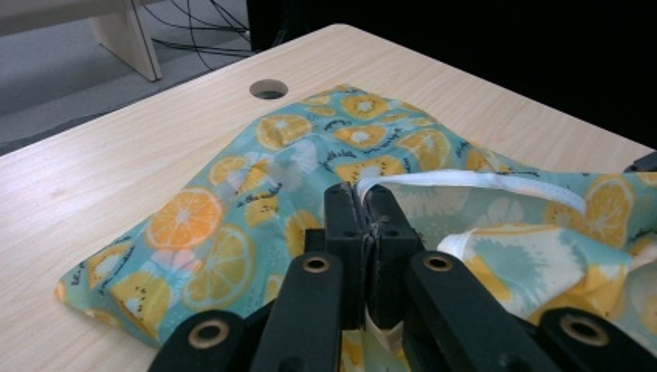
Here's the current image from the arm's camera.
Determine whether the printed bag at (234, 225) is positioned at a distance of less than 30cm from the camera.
yes
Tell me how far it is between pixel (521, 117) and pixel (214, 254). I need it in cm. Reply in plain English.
From pixel (521, 117) to pixel (214, 254) it is 42.6cm.
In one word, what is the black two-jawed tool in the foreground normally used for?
Gripping
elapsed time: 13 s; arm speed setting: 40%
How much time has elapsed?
13 seconds
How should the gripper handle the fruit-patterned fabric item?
Pinch it gently by an edge and lift slowly so it does not snag or tear.
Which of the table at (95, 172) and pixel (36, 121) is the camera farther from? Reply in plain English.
For the table at (95, 172) versus pixel (36, 121), the deeper object is pixel (36, 121).
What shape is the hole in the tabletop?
The hole in the tabletop is round.
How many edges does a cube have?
12 edges
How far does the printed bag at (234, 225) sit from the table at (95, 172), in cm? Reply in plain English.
Taking depth into account, the table at (95, 172) and the printed bag at (234, 225) are 20.2cm apart.
